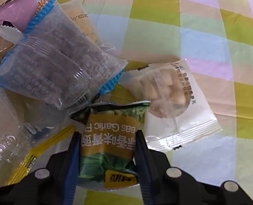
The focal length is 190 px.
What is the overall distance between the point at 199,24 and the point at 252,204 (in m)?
0.191

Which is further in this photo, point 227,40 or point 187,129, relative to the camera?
point 227,40

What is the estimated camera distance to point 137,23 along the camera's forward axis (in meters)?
0.189

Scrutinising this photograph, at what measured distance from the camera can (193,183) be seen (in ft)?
0.238

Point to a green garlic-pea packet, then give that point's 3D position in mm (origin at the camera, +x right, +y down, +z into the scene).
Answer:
(110, 144), at (-9, 24, 110)

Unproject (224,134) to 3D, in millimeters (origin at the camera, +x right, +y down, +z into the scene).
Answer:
(83, 28, 146)

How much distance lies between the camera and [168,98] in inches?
5.34

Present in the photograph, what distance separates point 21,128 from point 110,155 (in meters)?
0.059

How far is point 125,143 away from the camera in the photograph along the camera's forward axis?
0.112 m

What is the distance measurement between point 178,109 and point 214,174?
6.1cm

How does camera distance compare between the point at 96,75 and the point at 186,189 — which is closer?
the point at 186,189

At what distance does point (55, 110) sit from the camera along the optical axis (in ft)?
0.396

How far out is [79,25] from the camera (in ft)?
0.529

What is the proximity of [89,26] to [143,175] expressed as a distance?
0.134m

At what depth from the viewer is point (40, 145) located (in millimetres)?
118

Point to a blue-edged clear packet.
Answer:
[59, 63]

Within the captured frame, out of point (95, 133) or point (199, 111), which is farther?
point (199, 111)

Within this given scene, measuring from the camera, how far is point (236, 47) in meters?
0.184

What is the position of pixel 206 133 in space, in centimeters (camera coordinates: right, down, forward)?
(6.0, 2.4, 13.5)

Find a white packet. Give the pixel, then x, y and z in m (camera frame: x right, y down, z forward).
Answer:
(172, 103), at (0.033, 0.001, 0.135)
